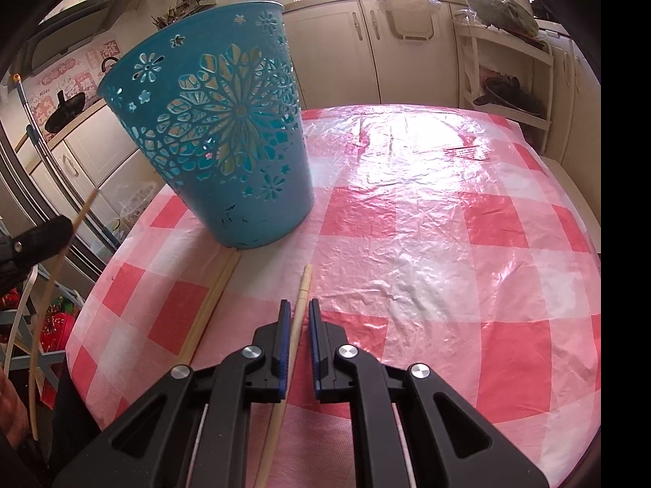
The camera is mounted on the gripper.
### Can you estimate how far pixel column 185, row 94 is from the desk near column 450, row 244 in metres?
0.177 m.

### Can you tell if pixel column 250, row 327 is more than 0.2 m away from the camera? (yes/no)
No.

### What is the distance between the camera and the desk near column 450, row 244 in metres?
0.132 m.

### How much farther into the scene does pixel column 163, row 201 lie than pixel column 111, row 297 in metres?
0.088 m.

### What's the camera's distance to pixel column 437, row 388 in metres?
0.056 m.

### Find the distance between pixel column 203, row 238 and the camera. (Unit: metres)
0.203 m.

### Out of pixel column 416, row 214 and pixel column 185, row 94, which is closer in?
Pixel column 185, row 94.

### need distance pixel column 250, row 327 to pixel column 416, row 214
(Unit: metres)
0.141 m.

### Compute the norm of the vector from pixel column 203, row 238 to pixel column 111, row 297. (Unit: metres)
0.133 m.

